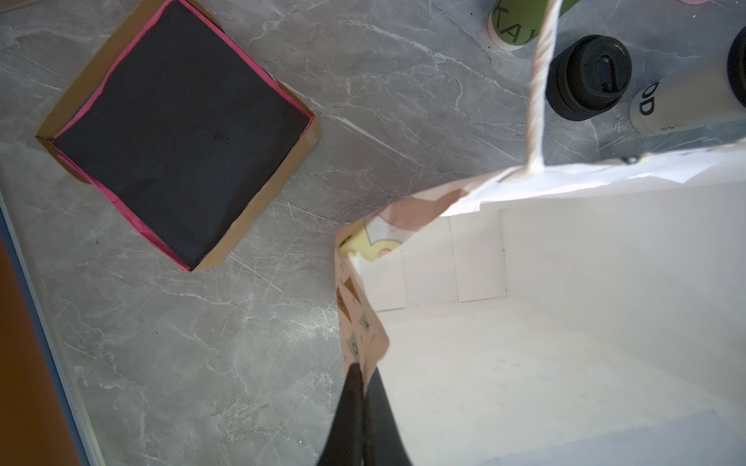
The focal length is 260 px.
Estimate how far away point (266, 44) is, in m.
0.329
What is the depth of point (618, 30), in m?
0.356
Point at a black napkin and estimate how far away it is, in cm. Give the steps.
Position in the image: (181, 133)
Edges: (123, 201), (246, 63)
Apparent span = sqrt((246 - 123)**2 + (201 - 63)**2) = 185 px
Real span ~ 19.3 cm
Depth = focal length * real span / apparent span = 260 * 19.3 / 185 = 27.1 cm
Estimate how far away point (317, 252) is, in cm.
33.6
